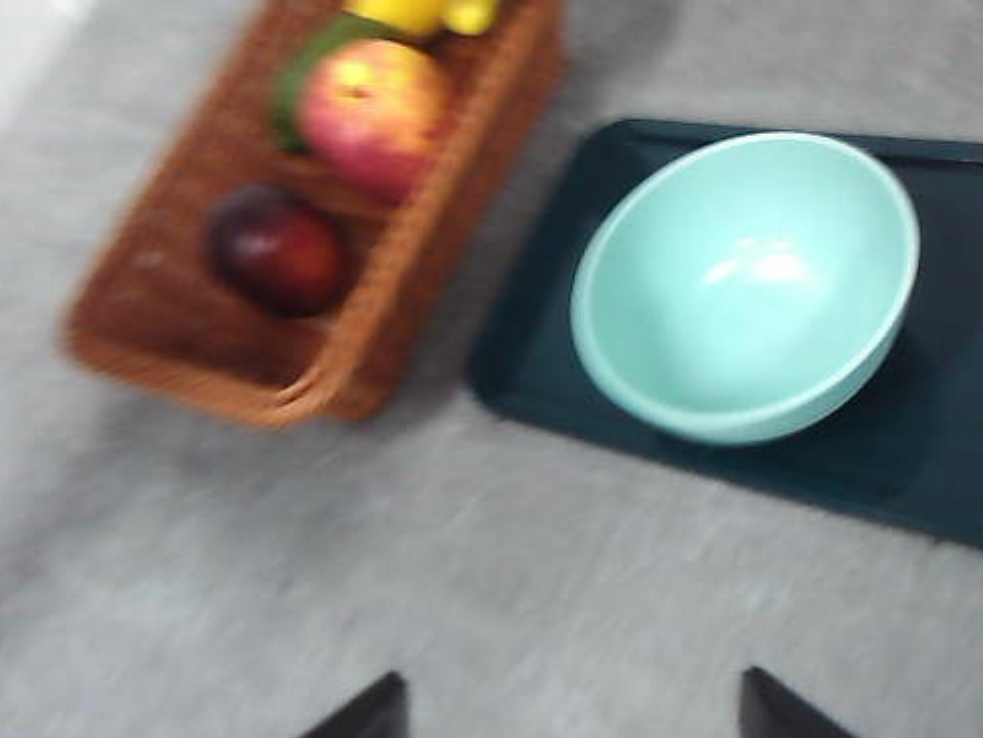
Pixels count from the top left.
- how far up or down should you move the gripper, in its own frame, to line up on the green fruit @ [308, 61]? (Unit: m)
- up 0.103 m
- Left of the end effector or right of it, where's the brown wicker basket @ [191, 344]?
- left
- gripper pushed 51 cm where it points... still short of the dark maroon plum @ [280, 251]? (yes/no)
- no
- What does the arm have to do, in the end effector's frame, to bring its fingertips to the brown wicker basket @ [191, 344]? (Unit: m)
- left 0.206 m, down 0.038 m and forward 0.389 m
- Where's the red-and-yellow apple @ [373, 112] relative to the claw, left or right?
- left
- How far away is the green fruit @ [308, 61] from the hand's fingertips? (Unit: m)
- 0.439 m
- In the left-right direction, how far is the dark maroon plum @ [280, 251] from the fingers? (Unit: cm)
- left 13.6 cm
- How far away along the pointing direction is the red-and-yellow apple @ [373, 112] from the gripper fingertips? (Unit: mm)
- 355 mm
